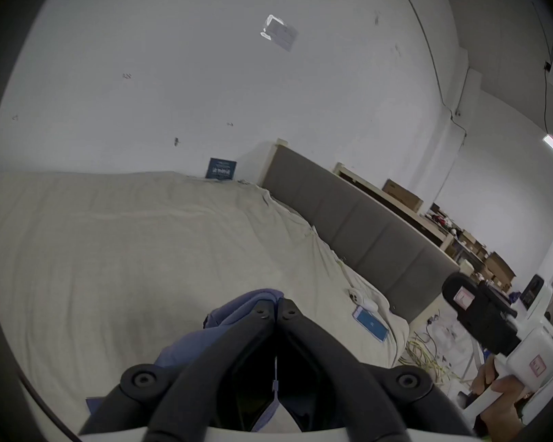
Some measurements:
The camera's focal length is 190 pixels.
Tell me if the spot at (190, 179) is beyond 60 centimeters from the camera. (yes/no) yes
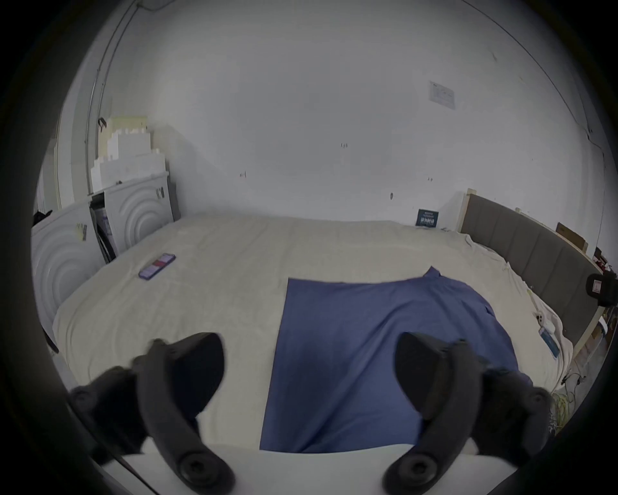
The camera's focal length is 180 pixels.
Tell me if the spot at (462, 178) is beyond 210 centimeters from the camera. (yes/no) no
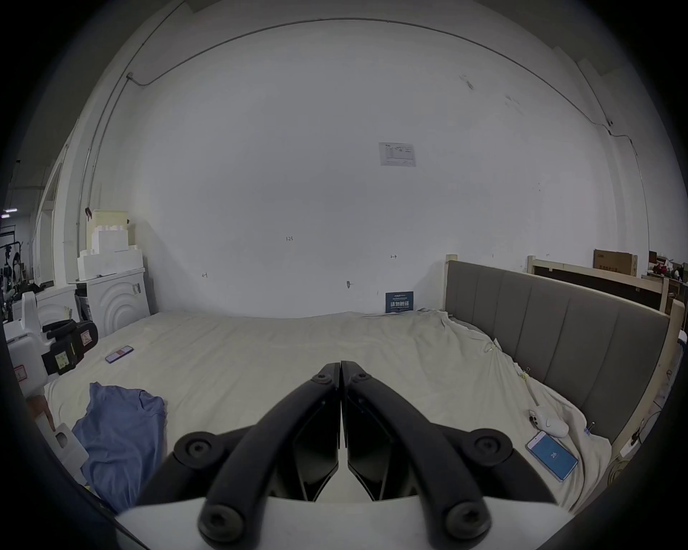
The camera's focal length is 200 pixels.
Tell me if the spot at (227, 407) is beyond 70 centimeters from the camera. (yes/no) no
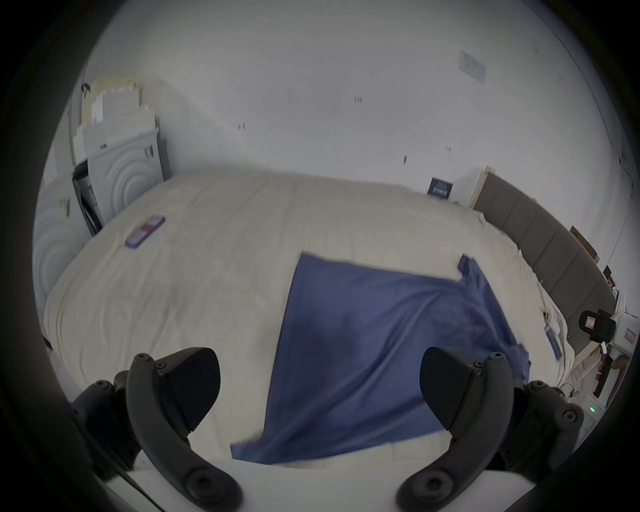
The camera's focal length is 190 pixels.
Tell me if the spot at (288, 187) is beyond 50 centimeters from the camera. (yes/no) yes
